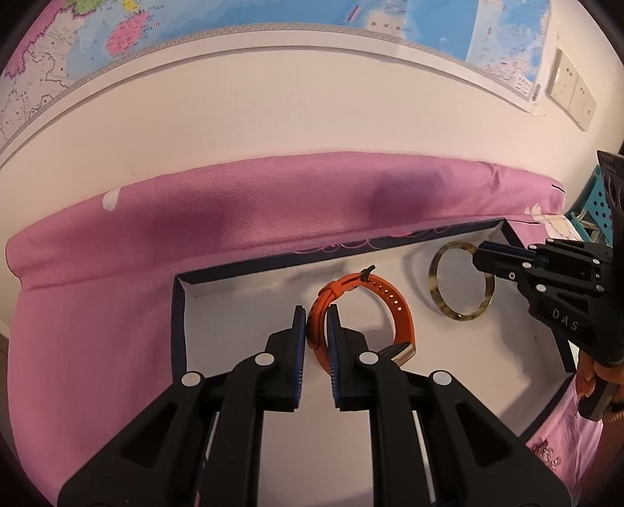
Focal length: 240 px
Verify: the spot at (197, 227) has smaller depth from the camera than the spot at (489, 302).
Nope.

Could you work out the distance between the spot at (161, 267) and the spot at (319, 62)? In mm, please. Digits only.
206

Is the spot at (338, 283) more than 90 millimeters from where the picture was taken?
Yep.

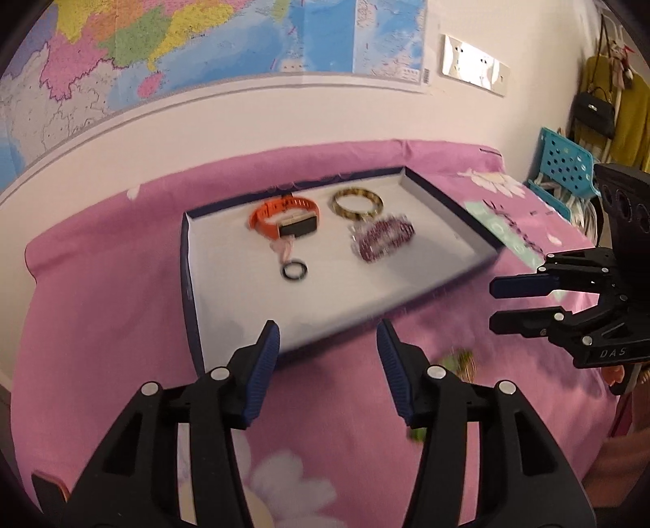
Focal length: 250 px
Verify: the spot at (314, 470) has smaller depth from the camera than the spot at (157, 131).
Yep.

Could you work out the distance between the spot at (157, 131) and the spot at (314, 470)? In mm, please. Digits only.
384

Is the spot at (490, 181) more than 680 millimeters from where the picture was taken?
Nope.

